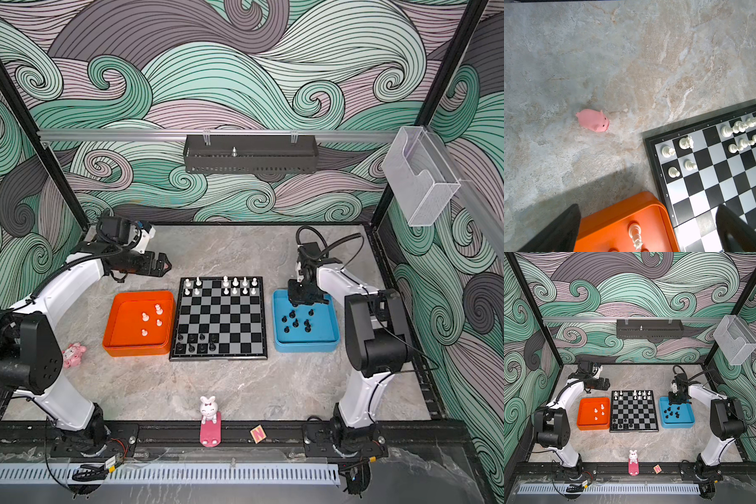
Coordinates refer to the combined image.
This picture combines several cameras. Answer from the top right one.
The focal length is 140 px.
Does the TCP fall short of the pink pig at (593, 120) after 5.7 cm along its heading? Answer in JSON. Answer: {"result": true}
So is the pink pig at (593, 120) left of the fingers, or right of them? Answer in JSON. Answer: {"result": "left"}
